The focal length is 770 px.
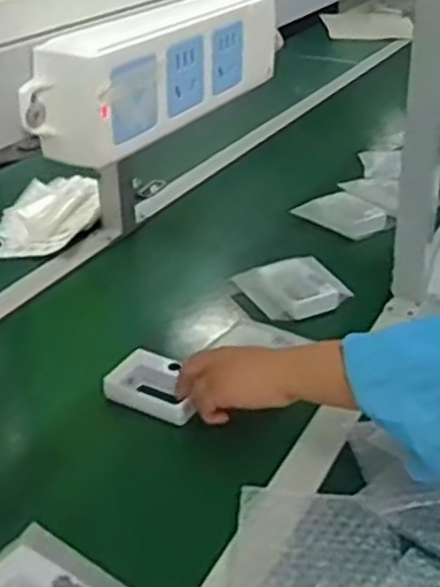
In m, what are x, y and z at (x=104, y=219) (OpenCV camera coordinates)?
(-0.164, -0.106, 1.094)

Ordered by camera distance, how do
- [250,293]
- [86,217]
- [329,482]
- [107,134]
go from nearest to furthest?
[107,134]
[329,482]
[250,293]
[86,217]

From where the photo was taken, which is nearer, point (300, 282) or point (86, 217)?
point (300, 282)

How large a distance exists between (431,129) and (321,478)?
0.401 meters

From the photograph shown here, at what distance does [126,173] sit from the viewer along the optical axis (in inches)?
41.87

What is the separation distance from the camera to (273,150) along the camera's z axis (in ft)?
4.904

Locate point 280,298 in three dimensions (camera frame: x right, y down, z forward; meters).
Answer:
(0.072, 0.005, 0.926)

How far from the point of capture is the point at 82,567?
60.0 cm

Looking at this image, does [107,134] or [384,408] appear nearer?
[107,134]

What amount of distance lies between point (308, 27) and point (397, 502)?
5.808ft

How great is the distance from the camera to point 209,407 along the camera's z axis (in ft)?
2.350

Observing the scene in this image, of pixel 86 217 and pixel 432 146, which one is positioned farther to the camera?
pixel 86 217

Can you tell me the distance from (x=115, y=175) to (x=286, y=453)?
0.508m

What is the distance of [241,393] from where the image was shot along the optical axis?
0.700m

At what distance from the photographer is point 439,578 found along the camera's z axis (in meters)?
0.594

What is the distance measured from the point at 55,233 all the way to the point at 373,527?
0.621m

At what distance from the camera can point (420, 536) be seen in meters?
0.624

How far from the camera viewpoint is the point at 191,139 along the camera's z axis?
1320mm

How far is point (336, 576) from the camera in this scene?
0.589 m

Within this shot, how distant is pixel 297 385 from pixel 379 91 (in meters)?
0.945

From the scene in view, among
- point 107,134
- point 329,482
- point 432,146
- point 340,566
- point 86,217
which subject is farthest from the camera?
point 86,217

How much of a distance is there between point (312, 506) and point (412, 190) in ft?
1.308

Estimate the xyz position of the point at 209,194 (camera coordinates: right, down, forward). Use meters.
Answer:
(-0.020, -0.187, 1.433)
